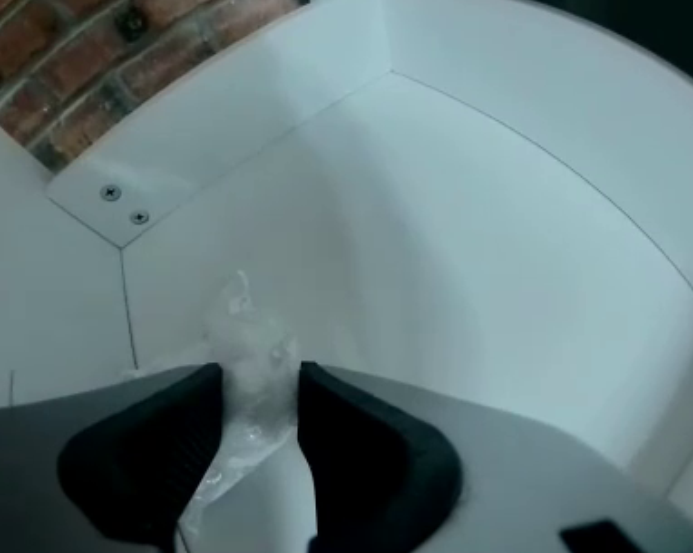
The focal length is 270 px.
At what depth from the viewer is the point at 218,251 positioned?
0.173 meters

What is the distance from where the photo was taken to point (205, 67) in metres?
0.123

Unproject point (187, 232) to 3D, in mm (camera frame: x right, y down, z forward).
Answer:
(-117, -31, 180)

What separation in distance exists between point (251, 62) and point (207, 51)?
163mm

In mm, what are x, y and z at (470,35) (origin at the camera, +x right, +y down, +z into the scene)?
(84, -134, 128)

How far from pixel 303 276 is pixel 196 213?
10.1cm

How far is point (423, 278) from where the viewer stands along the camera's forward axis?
0.506 ft

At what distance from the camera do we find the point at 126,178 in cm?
14.1

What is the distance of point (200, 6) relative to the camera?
17.3 cm

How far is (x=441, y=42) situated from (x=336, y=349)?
19.8 centimetres

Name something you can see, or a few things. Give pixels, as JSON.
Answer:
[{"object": "open white drawer", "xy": [550, 242]}]

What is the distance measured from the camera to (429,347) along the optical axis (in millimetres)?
145

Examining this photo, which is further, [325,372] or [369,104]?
[369,104]

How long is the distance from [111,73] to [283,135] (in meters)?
0.212

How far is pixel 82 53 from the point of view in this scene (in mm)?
129

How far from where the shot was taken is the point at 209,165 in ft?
0.573

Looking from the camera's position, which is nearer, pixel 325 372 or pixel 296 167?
pixel 325 372

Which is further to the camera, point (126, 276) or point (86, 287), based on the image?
point (126, 276)
